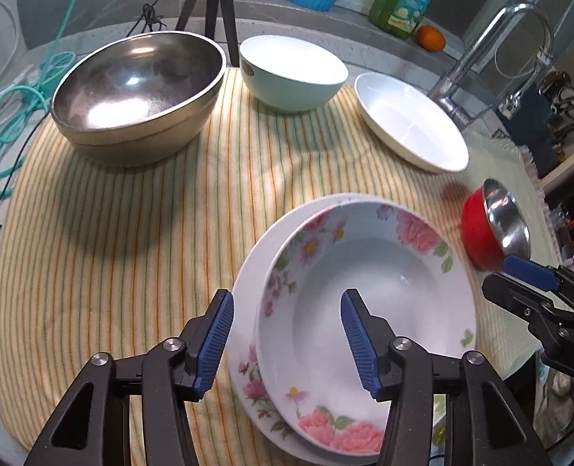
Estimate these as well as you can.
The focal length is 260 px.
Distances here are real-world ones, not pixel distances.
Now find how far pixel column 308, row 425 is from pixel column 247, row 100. 0.283 m
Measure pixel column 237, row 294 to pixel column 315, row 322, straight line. 0.055 m
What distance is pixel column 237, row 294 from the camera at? 0.141 m
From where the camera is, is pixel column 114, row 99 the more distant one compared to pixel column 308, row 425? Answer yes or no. yes
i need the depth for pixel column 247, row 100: 0.244 m
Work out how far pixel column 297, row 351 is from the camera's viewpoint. 0.140 m
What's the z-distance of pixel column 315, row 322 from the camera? 0.159 m
